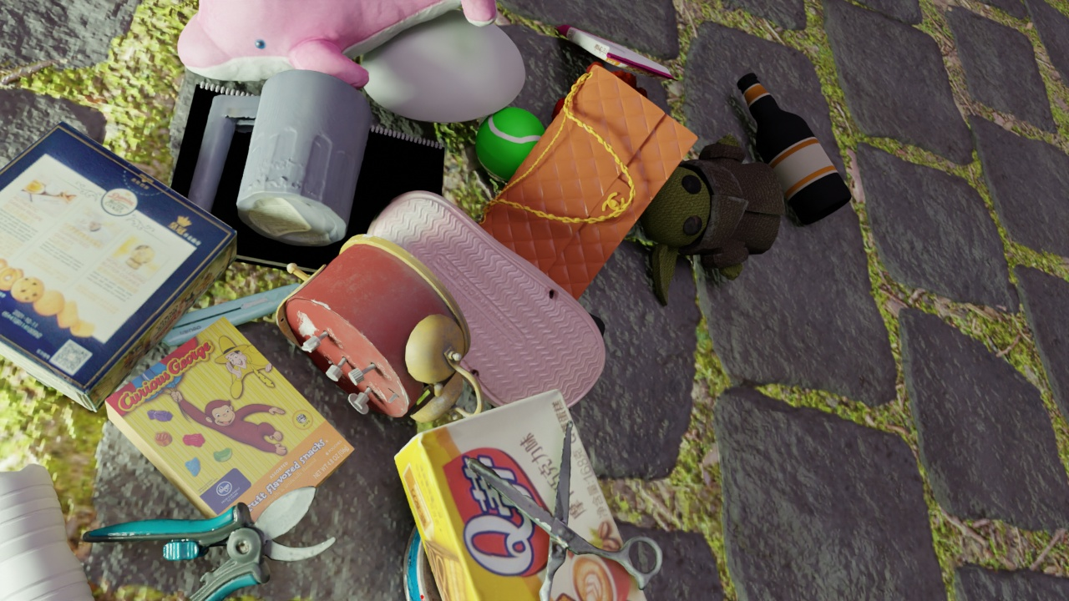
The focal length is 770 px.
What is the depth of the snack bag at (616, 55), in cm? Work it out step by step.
Edge pixels: (557, 31), (675, 79)
True span: about 12.5 cm
Span in the image = sqrt((675 - 557)^2 + (79 - 31)^2) = 127 px
Depth = focal length * true span / span in the image = 770 * 12.5 / 127 = 75.8 cm
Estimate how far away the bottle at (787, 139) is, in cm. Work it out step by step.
Edge pixels: (742, 76), (830, 214)
True span: about 18.3 cm
Span in the image = sqrt((830 - 742)^2 + (214 - 76)^2) = 164 px
Depth = focal length * true span / span in the image = 770 * 18.3 / 164 = 85.9 cm
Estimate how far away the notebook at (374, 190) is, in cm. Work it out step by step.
Edge pixels: (185, 125), (442, 192)
True span: about 21.5 cm
Span in the image = sqrt((442 - 185)^2 + (192 - 125)^2) = 266 px
Depth = focal length * true span / span in the image = 770 * 21.5 / 266 = 62.2 cm
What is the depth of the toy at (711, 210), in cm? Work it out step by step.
Edge pixels: (653, 291), (778, 181)
True span: about 16.0 cm
Span in the image = sqrt((778 - 653)^2 + (291 - 181)^2) = 167 px
Depth = focal length * true span / span in the image = 770 * 16.0 / 167 = 73.8 cm
